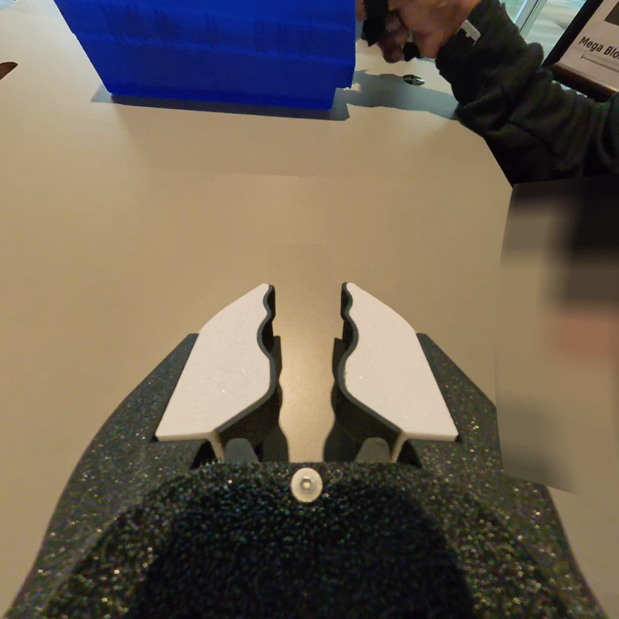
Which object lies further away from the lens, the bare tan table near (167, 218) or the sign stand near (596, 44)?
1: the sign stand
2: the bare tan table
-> 1
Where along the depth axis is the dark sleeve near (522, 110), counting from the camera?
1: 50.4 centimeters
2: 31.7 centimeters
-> 2
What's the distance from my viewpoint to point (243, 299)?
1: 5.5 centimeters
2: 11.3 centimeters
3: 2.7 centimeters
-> 2
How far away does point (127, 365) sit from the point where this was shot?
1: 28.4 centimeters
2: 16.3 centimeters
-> 2
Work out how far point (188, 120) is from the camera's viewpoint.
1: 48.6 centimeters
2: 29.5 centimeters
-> 2
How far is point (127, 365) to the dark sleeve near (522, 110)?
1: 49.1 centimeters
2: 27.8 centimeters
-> 1
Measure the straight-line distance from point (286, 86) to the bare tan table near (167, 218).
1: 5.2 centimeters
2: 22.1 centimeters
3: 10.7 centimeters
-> 2
